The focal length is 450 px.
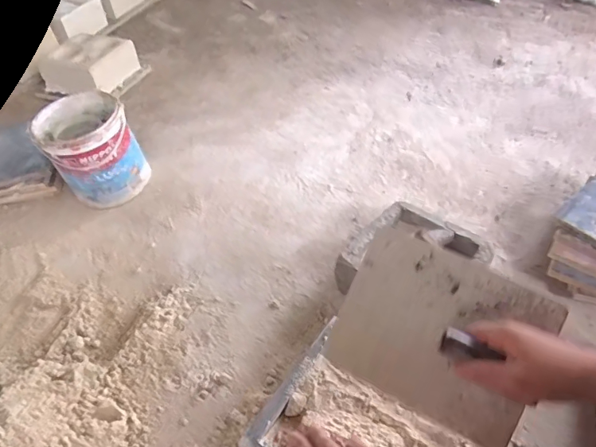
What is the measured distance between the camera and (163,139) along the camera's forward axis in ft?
3.660

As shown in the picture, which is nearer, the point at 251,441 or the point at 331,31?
the point at 251,441

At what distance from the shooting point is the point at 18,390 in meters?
0.675

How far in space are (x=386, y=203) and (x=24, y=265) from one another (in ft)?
2.469

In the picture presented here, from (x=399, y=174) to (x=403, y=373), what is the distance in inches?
24.53

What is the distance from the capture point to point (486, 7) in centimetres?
159.3

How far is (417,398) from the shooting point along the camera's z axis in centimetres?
46.5

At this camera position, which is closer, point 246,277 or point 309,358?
point 309,358

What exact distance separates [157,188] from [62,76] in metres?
0.523

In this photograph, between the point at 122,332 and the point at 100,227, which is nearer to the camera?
the point at 122,332

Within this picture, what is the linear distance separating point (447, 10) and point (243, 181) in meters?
1.047

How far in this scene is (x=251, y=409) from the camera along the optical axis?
664mm

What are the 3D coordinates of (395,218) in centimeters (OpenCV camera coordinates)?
(17.6, -0.9, 80.8)

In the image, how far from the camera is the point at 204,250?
0.885m

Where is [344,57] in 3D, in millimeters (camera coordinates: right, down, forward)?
(143, -513, 1385)

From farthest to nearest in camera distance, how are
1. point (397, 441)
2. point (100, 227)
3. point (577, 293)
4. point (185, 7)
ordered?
point (185, 7)
point (100, 227)
point (577, 293)
point (397, 441)

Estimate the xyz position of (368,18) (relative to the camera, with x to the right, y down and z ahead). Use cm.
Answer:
(23.7, -69.3, 151.6)

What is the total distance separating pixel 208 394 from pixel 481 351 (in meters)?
0.446

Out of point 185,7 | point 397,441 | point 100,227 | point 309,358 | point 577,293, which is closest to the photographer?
point 397,441

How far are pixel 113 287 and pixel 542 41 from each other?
1.455 m

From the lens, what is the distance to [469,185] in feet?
3.259

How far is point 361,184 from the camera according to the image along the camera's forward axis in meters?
1.007

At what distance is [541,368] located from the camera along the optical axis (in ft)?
1.216
